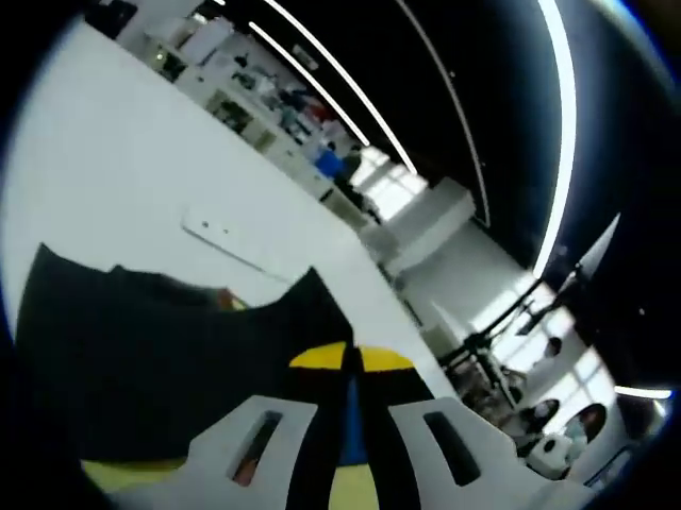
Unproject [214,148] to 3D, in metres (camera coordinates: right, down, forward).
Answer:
(-0.310, -0.233, 0.414)

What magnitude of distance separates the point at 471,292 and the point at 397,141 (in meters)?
3.854

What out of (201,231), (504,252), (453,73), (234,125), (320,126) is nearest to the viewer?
(201,231)

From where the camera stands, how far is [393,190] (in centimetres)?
546.9

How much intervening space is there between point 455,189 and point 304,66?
479.7 centimetres

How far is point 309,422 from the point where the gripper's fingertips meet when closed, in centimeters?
7.4

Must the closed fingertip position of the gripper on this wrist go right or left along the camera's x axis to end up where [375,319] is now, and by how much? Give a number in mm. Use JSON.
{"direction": "right", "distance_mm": 60}

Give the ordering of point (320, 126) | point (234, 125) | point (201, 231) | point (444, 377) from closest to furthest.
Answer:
point (201, 231)
point (444, 377)
point (234, 125)
point (320, 126)

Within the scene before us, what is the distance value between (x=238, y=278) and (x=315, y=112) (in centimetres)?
635.3

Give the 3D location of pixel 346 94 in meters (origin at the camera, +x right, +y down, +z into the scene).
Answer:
(-0.083, -4.271, 5.134)

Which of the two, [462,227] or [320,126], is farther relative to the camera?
[320,126]

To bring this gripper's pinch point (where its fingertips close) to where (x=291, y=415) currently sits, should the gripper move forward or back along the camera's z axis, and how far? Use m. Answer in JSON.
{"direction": "back", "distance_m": 0.071}

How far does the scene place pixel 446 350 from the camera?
172.5cm

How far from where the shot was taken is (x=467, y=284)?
4150mm

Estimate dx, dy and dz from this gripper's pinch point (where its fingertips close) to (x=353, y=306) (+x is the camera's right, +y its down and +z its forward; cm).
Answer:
(1.1, 6.3, 32.0)

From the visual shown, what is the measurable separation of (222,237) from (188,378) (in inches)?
7.49

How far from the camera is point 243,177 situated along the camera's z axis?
446mm

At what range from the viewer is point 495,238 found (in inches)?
166.39

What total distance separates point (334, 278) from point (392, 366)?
1.279 ft

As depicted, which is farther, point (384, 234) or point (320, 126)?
point (320, 126)

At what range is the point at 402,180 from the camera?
549.2cm

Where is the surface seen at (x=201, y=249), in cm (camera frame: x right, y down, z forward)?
(-16.1, -0.1, 20.8)

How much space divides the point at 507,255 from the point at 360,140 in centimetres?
512.4

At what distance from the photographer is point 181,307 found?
0.451 feet

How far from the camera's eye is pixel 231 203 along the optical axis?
0.331 m

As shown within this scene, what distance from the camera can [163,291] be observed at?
128 mm
